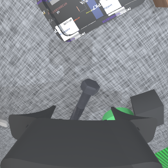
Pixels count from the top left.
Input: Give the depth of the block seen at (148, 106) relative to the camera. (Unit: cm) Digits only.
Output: 18.0
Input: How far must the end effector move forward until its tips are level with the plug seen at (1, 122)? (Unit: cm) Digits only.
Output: 10.6
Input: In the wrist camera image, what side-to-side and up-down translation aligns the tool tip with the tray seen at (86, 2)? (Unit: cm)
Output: right 0.4, up 13.5
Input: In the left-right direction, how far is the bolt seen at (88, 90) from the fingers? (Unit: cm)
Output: right 0.7
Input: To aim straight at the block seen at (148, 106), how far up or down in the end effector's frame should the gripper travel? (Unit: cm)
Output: down 1.1
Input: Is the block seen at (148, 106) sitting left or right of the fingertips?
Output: right
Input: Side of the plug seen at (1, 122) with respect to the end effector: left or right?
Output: left
